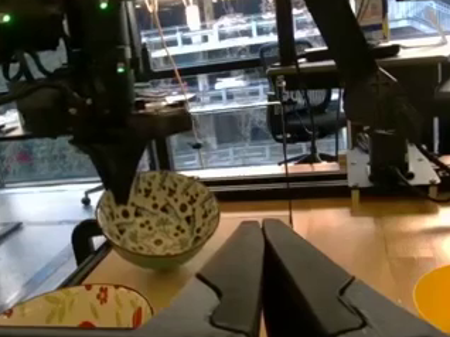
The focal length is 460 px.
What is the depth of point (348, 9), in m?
0.591
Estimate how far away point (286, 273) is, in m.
0.077
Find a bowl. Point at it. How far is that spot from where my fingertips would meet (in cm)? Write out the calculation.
Where the fingertips would meet: at (261, 239), depth ≈ 11.0 cm
Bowl: at (159, 214), depth ≈ 56.7 cm
Ahead = object depth - fingertip depth = 56.7 - 11.0 = 45.7 cm
Right of the fingertips ≈ -8.4 cm
Down from the fingertips ≈ 5.0 cm
Distance = √(ahead² + right² + down²) = √(45.7² + (-8.4)² + 5.0²) = 46.7 cm
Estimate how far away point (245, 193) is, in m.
0.741
